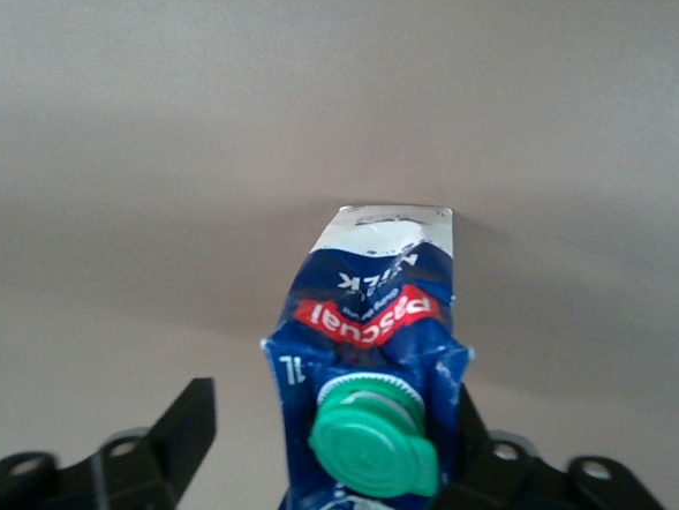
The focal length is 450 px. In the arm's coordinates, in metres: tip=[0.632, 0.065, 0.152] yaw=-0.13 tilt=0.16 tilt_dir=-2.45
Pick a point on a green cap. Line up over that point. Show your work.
Green cap: pixel (367, 441)
Going straight down, the gripper lands at: (332, 397)
Error right in the picture ~ 0.017 m
Error up in the picture ~ 0.016 m, after correcting for the viewing angle (in raw pixels, the point is below the landing spot)
Picture right, in the arm's axes = (cos(yaw), sin(yaw)) = (cos(-0.13), sin(-0.13)) = (0.992, -0.130)
Picture up, in the arm's axes = (-sin(yaw), cos(yaw)) = (0.130, 0.992)
Move = error right * picture right + error up * picture up = 0.017 * (0.992, -0.130) + 0.016 * (0.130, 0.992) = (0.019, 0.014) m
Target = tip + move = (0.632, 0.065) + (0.019, 0.014) = (0.651, 0.079) m
Length of the move = sqrt(0.019**2 + 0.014**2) = 0.024 m
Lined up before the move (within 0.02 m)? 0.024 >= 0.02, so no
